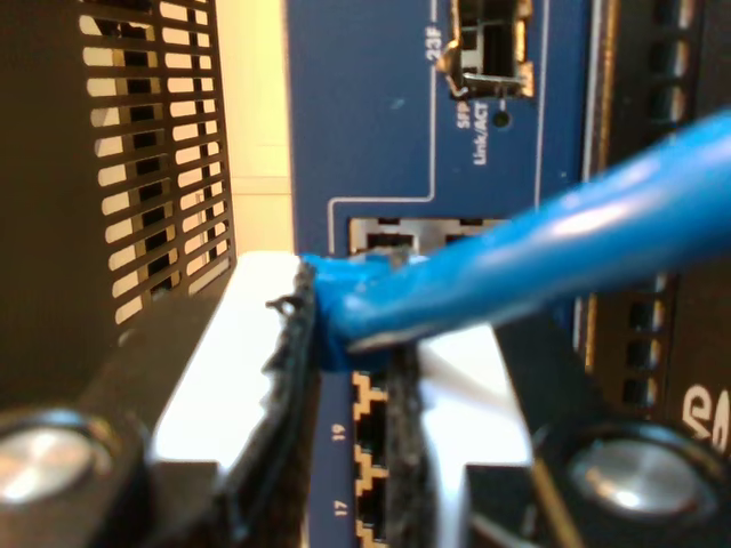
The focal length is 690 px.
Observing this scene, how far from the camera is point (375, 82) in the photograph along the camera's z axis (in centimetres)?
11.7

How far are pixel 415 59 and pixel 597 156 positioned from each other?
0.034 meters

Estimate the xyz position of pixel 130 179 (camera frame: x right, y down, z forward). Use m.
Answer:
(-0.141, -0.053, 0.406)

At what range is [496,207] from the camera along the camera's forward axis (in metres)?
0.118

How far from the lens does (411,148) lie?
4.66 inches

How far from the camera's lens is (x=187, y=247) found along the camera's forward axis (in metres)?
0.495

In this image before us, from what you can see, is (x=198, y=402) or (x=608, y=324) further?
(x=608, y=324)

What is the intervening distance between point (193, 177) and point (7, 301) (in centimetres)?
22.2

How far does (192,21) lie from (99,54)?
0.170 metres

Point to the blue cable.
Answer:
[514, 257]

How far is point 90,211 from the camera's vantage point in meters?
0.363

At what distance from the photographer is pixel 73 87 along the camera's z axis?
345 millimetres

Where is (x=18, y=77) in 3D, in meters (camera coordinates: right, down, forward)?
(-0.155, -0.085, 0.305)

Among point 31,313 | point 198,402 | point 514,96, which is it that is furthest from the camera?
point 31,313

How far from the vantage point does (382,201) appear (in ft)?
0.397

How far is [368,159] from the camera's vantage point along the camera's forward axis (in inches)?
4.71

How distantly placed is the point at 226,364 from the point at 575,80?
0.072 meters
